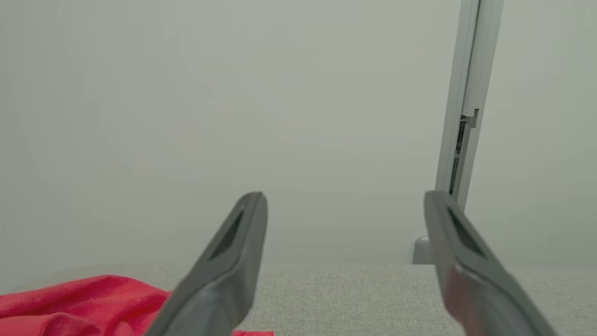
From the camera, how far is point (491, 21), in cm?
Close to 63.6cm.
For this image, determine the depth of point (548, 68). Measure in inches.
Approximately 25.6in.
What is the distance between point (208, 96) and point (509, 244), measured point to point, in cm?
Estimated: 64.9cm.
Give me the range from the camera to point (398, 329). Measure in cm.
It's about 33.3cm away.
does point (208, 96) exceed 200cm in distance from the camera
No.
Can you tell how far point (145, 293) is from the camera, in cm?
I'd say 28.8cm.
